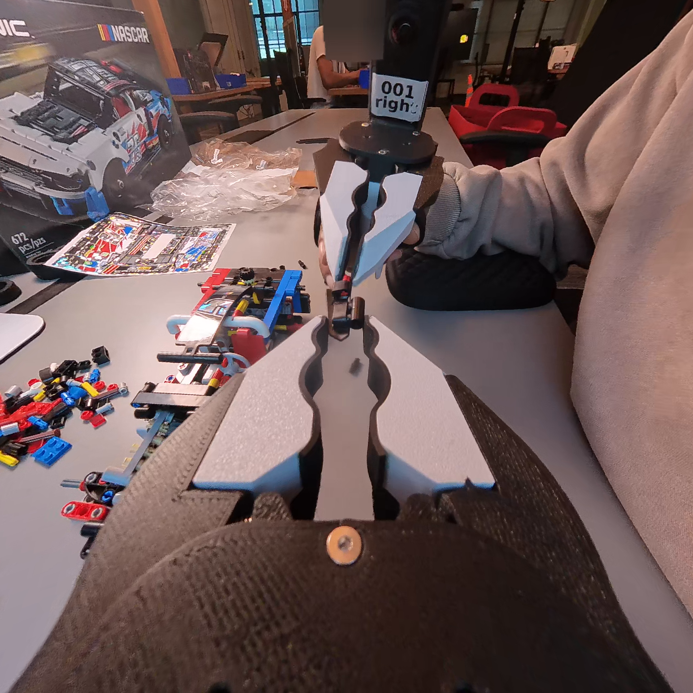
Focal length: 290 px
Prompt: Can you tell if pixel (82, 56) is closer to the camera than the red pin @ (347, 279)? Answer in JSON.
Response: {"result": false}

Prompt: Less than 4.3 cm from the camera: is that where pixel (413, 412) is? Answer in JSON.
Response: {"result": false}

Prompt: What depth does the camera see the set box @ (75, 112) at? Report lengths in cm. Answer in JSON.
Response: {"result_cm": 41.0}

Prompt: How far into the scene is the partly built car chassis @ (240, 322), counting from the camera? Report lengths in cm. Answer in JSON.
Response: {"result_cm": 20.9}

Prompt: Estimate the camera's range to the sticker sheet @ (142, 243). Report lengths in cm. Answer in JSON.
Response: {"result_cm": 44.4}

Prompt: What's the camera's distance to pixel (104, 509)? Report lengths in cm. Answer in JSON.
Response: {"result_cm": 15.4}

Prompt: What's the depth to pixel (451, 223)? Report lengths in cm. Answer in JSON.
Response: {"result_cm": 30.4}

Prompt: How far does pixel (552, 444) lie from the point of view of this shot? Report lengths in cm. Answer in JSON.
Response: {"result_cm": 20.3}

